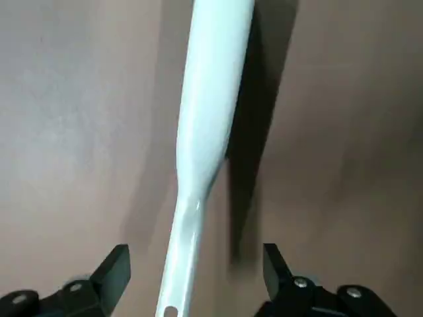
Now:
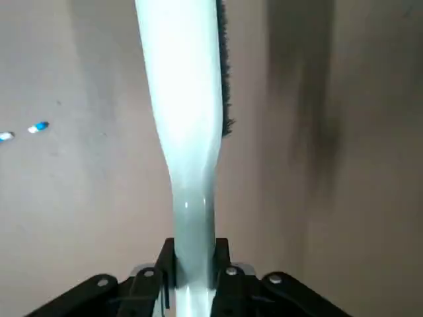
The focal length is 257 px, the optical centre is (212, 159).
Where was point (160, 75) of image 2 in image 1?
moved
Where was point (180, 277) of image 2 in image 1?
moved
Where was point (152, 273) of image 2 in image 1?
on the gripper
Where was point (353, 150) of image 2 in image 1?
[343, 120]
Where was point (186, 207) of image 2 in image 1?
moved
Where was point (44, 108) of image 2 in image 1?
out of view
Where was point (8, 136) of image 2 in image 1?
out of view
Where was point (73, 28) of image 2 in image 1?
out of view
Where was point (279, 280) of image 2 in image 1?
on the gripper
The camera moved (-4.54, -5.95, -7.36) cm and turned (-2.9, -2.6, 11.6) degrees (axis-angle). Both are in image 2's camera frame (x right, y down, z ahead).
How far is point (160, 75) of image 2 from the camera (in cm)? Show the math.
Match in image 1: it moved, so can't triangulate
Depth by eye ≈ 12.0 cm
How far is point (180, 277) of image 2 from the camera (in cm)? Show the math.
Match in image 1: it moved, so can't triangulate
Depth by eye ≈ 13.6 cm
